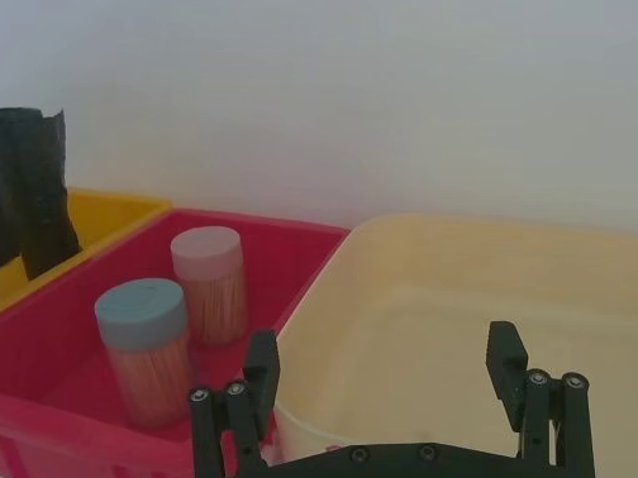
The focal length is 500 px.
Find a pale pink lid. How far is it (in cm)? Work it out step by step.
Location: (206, 253)
Edge pixels: (172, 258), (241, 249)
Size in the image = √((241 − 172)² + (258 − 249)²) = 70 px
Actual size ≈ 4.7 cm
Distance = focal length × actual size ÷ size in the image = 500 × 4.7 ÷ 70 = 33.6 cm
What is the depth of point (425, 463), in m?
0.113
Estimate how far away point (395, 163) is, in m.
0.421
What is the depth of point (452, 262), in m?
0.419
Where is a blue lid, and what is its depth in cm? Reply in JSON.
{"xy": [142, 312], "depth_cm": 27.9}
